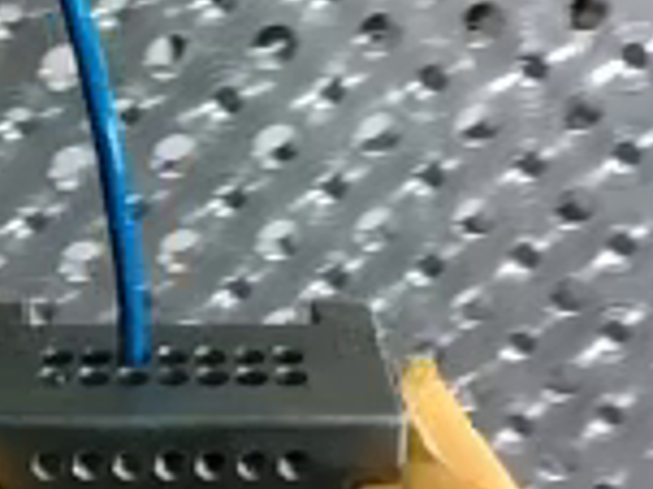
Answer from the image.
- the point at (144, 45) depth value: 24 cm
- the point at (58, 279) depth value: 26 cm
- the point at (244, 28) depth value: 25 cm
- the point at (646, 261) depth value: 28 cm
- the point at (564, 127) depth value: 27 cm
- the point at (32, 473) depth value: 12 cm
